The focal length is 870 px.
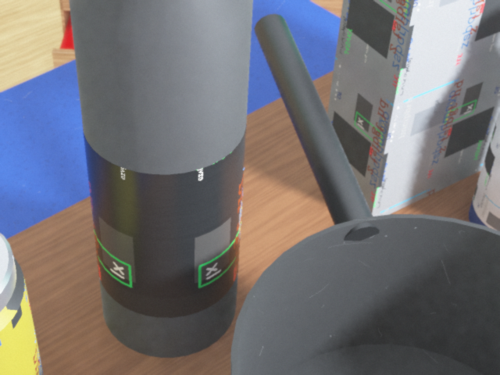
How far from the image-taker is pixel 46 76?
0.758 m

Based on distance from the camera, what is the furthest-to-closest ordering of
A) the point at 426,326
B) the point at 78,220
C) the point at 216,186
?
1. the point at 78,220
2. the point at 426,326
3. the point at 216,186

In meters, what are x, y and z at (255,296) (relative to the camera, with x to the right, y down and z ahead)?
(0.003, 0.055, 0.441)

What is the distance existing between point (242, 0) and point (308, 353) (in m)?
0.235

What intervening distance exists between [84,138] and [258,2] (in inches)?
17.36

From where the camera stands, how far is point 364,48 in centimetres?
57.0

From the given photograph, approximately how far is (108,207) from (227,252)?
78 millimetres

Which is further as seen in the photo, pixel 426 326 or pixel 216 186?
pixel 426 326

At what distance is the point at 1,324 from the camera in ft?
1.368

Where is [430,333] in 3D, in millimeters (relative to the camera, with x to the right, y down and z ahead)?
(112, 91, 544)

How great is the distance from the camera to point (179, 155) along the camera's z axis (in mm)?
433

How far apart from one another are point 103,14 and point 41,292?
251mm

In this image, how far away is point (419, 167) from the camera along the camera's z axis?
0.632m

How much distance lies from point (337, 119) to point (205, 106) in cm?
22.5

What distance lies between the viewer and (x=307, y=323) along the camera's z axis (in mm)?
517

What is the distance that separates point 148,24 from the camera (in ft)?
1.262

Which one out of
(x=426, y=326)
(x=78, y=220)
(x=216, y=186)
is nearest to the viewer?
(x=216, y=186)

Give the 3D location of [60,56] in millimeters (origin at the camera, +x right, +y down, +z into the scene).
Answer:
(-324, -224, 1494)

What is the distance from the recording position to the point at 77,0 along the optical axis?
15.79 inches

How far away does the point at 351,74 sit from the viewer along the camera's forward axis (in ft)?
1.946

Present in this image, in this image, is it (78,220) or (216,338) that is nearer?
(216,338)

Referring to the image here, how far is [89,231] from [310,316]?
0.190 meters
